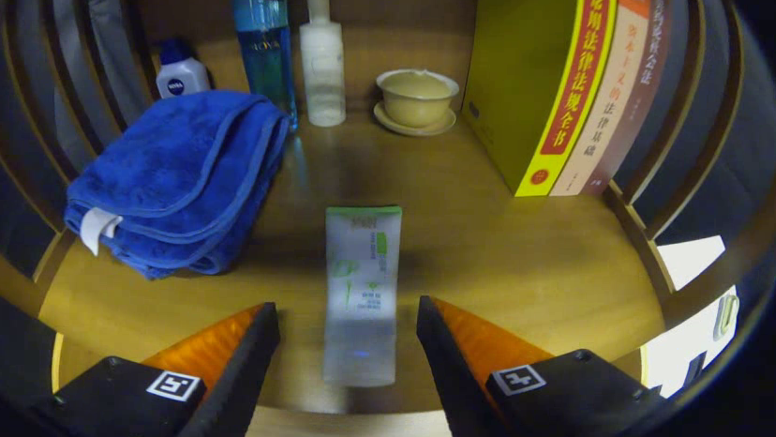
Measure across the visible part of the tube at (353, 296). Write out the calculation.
Actual size ~ 4.4 cm
Edge pixels: (327, 296), (397, 297)
Size in pixels = sqrt((397 - 327)**2 + (297 - 296)**2) = 70 px
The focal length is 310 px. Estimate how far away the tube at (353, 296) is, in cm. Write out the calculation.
Distance = focal length * actual size / size in pixels = 310 * 4.4 / 70 = 19.5 cm
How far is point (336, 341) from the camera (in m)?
0.159
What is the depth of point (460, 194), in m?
0.251
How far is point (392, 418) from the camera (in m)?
0.123
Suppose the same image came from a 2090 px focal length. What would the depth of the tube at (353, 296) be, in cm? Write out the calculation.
Distance = focal length * actual size / size in pixels = 2090 * 4.4 / 70 = 131.4 cm
